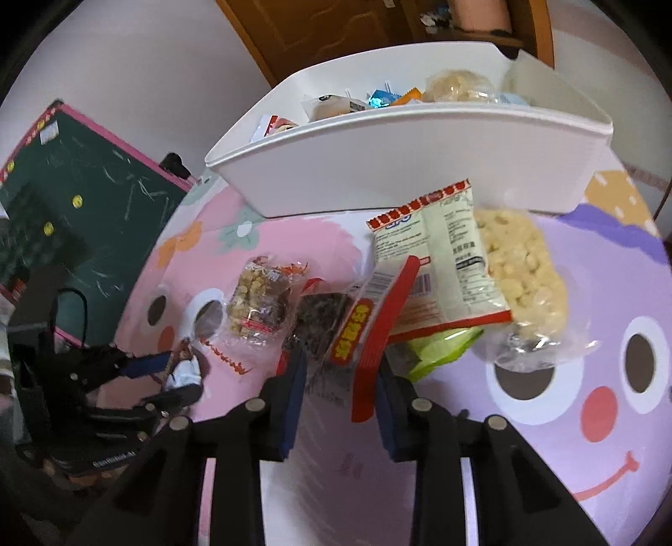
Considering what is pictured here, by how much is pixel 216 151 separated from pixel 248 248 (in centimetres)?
10.0

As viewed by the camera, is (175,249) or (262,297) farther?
(175,249)

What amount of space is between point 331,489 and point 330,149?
20.5 centimetres

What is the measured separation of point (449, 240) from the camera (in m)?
0.113

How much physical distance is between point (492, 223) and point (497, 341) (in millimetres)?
68

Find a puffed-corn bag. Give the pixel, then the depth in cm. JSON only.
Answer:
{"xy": [521, 277], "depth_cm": 10.2}

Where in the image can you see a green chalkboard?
(84, 210)

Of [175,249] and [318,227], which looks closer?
[318,227]

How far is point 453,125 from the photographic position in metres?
0.107

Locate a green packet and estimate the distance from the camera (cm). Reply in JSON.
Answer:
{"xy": [441, 349], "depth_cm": 11.7}

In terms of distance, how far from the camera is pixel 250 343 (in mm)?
182

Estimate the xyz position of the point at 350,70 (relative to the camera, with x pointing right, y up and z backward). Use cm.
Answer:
(1.9, 29.9, -25.6)

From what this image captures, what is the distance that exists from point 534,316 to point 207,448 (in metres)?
0.141

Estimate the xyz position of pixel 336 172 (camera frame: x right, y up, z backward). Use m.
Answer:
(0.000, 0.081, -0.166)

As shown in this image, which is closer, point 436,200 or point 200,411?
point 436,200

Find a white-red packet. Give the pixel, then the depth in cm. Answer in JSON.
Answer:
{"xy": [441, 256], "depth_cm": 11.2}

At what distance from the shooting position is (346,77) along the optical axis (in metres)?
0.267

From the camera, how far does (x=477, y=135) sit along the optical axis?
0.351 ft

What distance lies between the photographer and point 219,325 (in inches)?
8.00

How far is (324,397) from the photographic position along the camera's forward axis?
14.2cm

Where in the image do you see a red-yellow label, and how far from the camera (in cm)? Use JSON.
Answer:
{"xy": [353, 332], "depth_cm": 11.2}

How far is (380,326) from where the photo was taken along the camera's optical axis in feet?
0.331
